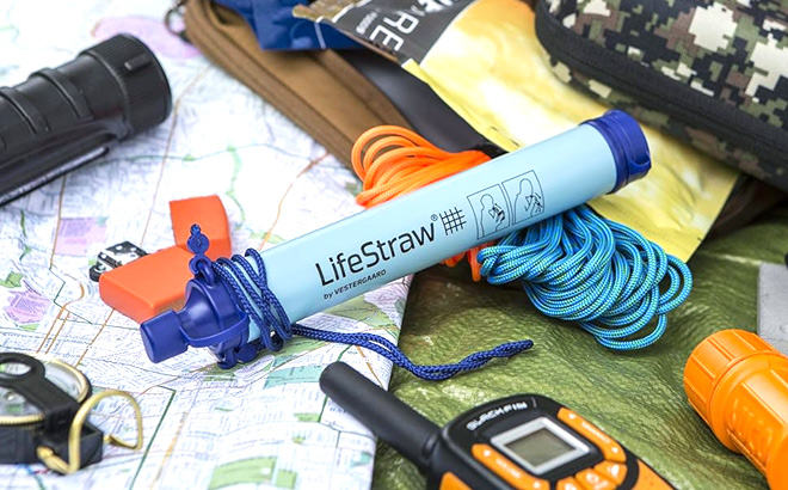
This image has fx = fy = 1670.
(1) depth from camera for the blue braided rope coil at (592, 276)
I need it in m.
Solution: 0.689 meters
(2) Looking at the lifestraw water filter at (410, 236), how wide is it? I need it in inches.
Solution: 1.2 inches
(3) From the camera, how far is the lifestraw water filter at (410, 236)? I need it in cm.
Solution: 66.5 centimeters
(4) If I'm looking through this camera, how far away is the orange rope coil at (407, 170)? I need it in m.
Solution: 0.717 meters
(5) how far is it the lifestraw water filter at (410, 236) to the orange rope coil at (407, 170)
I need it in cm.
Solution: 5.9 centimeters
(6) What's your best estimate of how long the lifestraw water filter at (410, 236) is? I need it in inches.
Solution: 8.5 inches
